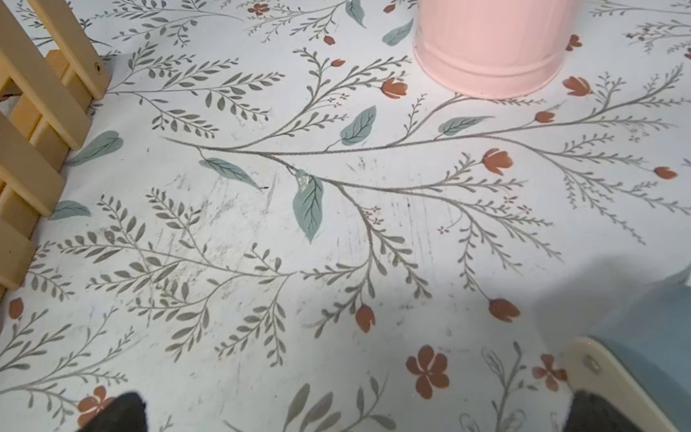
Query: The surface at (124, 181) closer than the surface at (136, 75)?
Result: yes
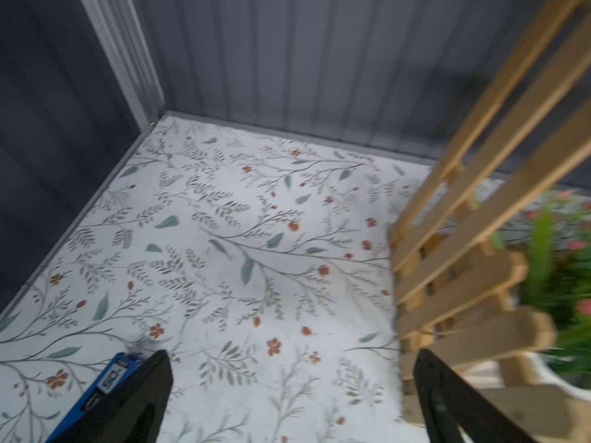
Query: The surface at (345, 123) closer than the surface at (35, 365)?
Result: no
